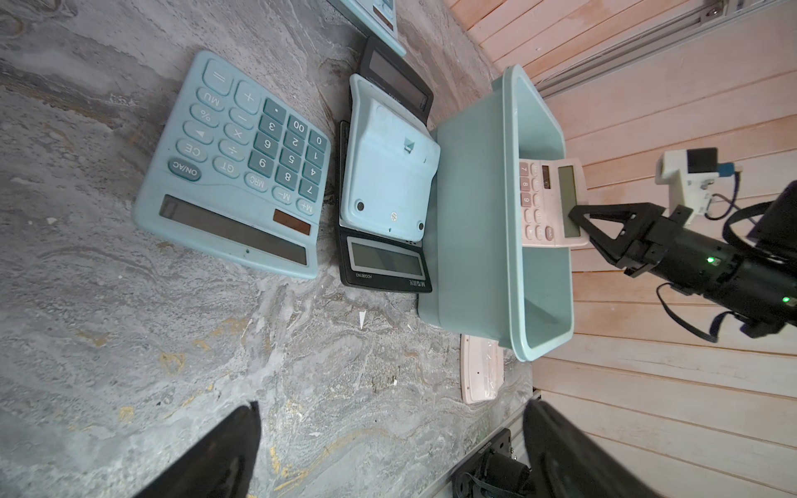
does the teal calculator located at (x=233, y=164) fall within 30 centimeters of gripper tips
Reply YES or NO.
YES.
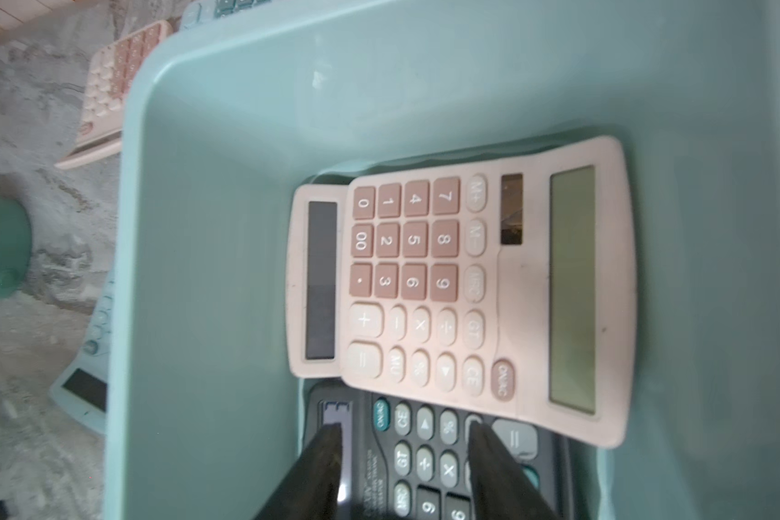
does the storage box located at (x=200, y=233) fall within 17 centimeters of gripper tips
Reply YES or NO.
YES.
